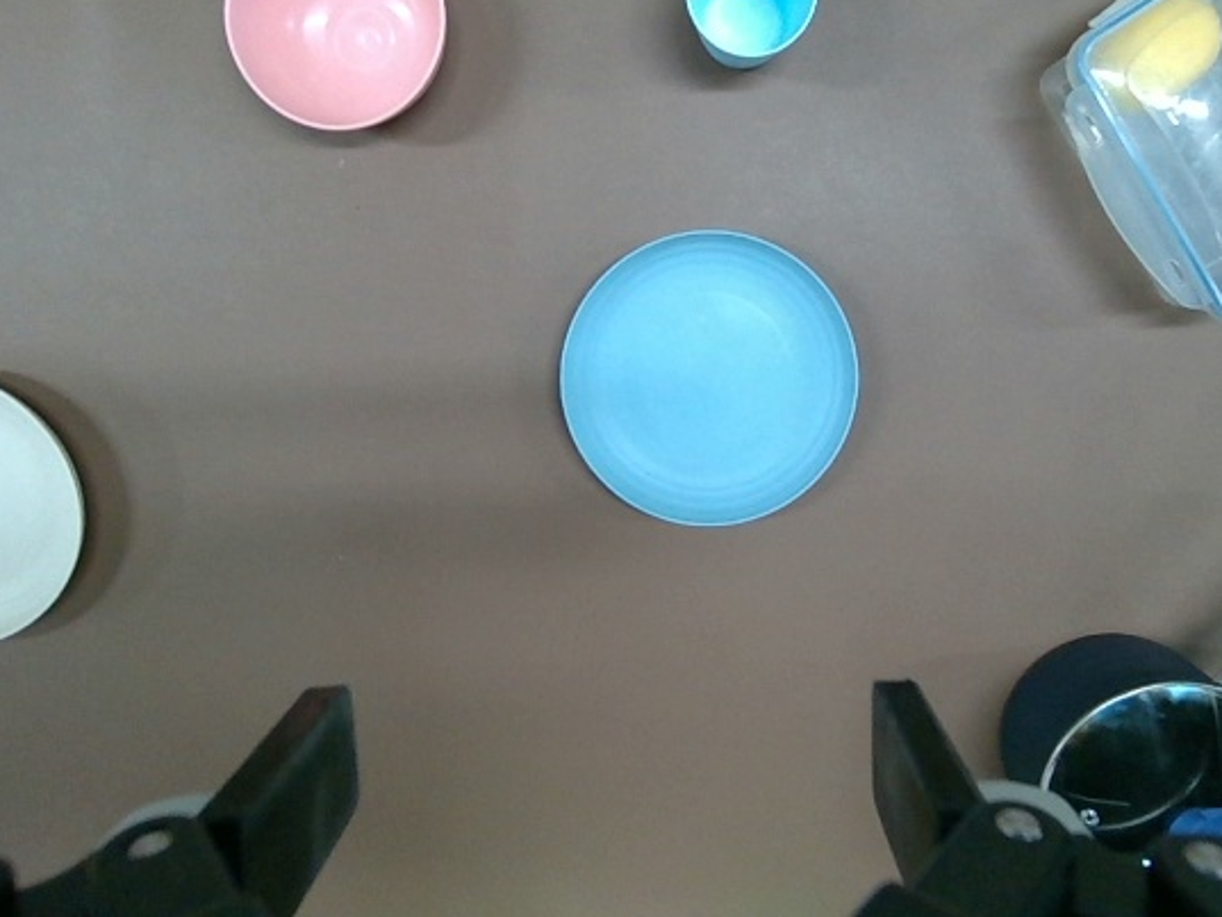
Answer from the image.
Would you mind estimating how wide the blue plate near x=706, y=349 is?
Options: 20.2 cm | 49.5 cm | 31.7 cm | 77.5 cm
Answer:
20.2 cm
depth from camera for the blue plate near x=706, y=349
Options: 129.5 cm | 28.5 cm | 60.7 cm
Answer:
60.7 cm
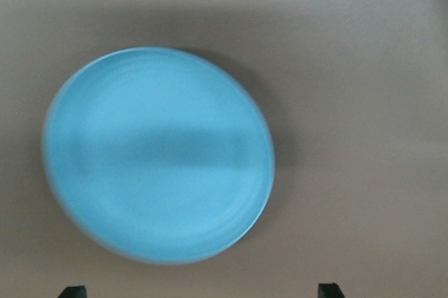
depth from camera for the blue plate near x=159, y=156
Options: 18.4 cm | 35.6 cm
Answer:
35.6 cm
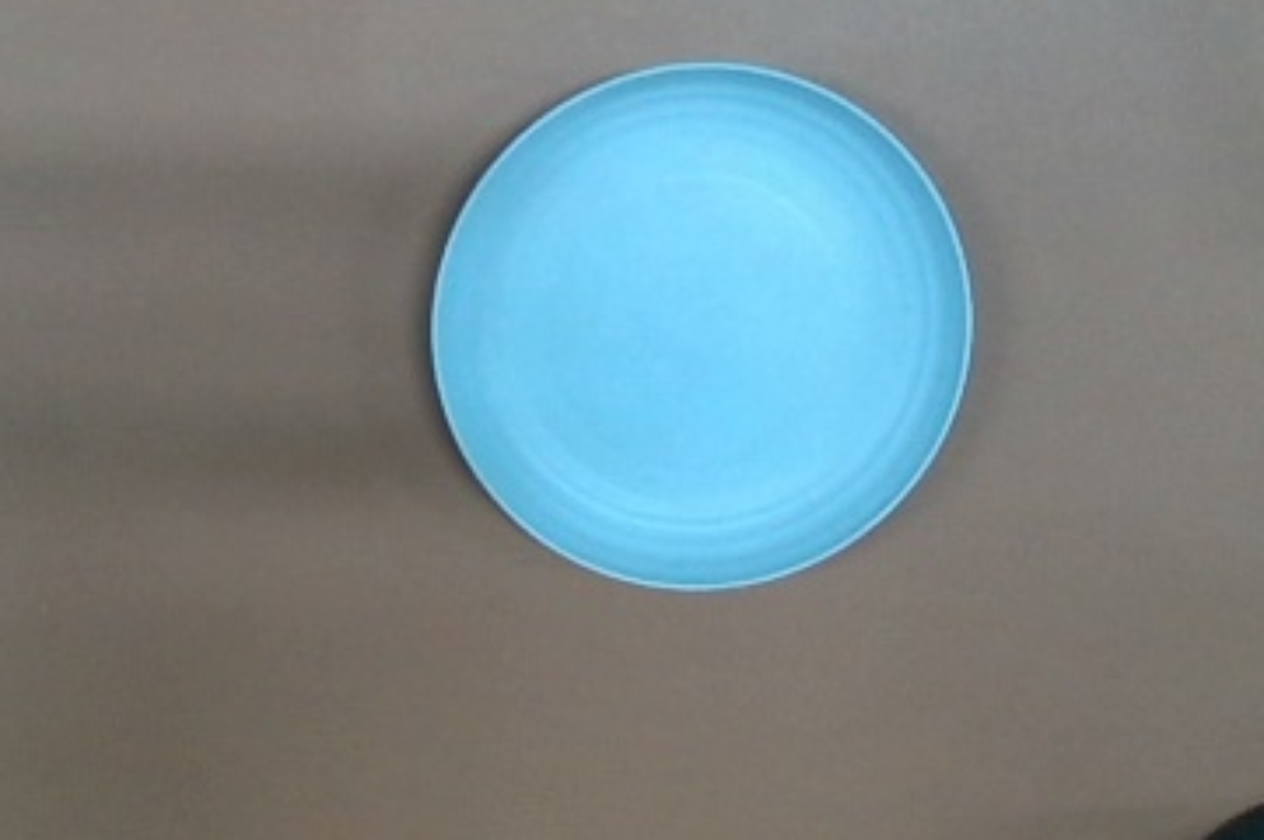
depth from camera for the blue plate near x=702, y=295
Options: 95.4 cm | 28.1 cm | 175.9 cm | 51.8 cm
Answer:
51.8 cm
